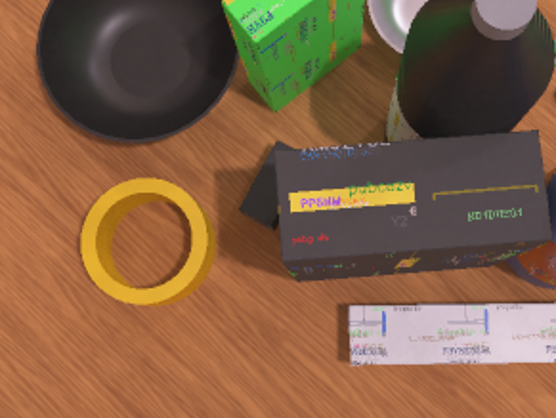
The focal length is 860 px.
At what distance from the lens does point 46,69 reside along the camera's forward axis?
709 mm

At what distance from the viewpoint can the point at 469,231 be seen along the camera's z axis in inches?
19.72

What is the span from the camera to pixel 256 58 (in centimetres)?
59.8

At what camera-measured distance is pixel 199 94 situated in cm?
72.9

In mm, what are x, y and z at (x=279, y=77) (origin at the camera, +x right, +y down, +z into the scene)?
(2, -101, 655)

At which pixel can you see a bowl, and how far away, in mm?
(136,44), 749 mm

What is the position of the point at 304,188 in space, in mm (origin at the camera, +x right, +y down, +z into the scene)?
(16, -13, 511)

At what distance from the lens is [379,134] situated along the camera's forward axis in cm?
72.8

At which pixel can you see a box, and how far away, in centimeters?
(472, 333), 66.3 centimeters

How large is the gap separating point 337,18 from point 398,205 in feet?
0.604

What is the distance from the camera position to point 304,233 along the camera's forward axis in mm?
507

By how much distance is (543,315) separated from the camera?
26.05 inches

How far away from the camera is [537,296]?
700mm
